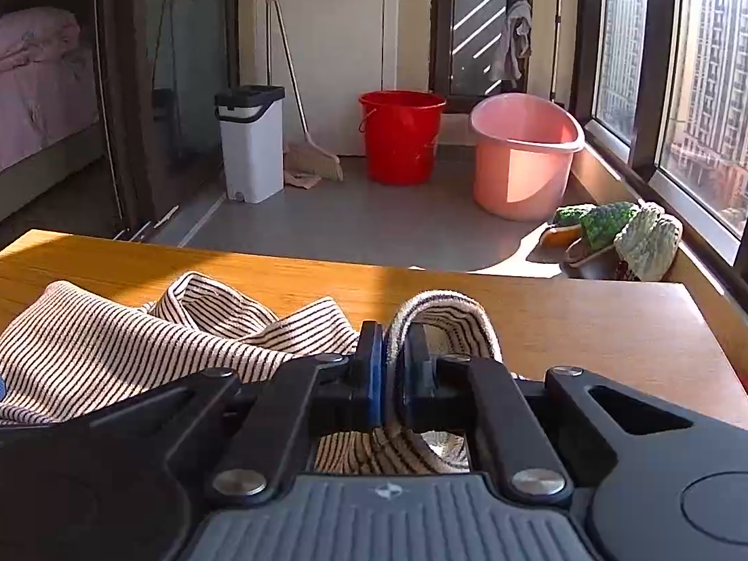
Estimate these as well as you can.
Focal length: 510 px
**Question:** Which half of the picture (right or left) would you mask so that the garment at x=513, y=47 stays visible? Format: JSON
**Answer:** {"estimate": "left"}

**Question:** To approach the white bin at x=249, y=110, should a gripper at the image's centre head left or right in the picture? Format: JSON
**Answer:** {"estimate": "left"}

